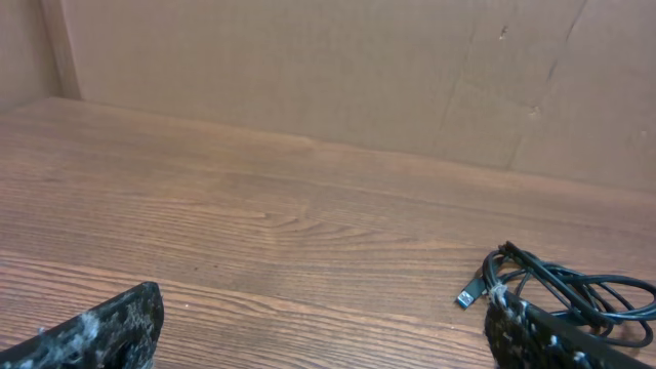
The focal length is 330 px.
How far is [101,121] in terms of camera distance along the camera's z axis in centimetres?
56.0

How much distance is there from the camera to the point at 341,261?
0.349m

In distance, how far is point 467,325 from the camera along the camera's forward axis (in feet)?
0.986

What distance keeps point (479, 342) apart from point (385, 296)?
0.286 ft

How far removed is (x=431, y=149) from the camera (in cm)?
61.4

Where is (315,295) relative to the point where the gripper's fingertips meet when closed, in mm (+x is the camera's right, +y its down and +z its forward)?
(-12, 68, 212)

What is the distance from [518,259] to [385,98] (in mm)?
340

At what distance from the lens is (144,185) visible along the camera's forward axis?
419 mm

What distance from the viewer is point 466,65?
539mm

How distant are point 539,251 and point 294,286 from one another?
1.014 ft

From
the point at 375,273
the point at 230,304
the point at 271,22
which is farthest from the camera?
the point at 271,22

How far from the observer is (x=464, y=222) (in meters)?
0.443

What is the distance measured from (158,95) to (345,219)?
43.2 cm

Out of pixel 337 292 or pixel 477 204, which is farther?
pixel 477 204

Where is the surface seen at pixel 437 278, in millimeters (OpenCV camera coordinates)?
(113, 97, 347)

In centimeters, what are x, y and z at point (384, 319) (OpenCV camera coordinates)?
(4.9, 11.9, 29.4)

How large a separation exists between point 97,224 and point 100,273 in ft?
0.243

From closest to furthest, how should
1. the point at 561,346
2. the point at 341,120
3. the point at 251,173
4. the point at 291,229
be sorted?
the point at 561,346 < the point at 291,229 < the point at 251,173 < the point at 341,120

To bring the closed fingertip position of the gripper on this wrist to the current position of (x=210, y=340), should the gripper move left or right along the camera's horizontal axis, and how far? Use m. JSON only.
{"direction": "left", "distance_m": 0.090}

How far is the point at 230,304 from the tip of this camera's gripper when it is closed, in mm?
220

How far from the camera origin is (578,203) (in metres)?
0.536

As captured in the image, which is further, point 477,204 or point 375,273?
point 477,204

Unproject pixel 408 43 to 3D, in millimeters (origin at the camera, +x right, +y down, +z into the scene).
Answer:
(127, -226, 530)

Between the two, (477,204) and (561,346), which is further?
(477,204)

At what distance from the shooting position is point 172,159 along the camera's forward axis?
1.578 ft

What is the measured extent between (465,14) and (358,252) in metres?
0.403

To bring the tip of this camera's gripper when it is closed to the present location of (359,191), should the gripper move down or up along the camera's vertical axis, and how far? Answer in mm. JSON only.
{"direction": "up", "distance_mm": 25}
